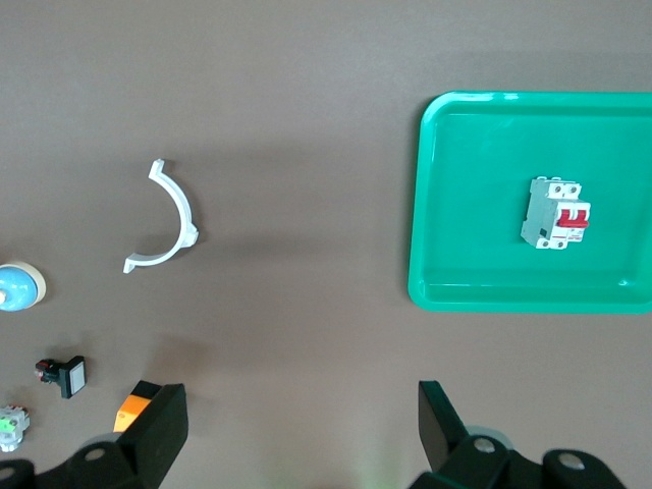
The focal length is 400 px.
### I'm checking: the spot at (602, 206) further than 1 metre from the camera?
no

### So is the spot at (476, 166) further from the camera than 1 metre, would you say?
no

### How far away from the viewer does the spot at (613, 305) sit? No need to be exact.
Depth: 0.49 metres.

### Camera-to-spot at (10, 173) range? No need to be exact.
It's about 0.48 metres away.

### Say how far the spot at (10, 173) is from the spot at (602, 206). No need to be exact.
About 0.73 metres.

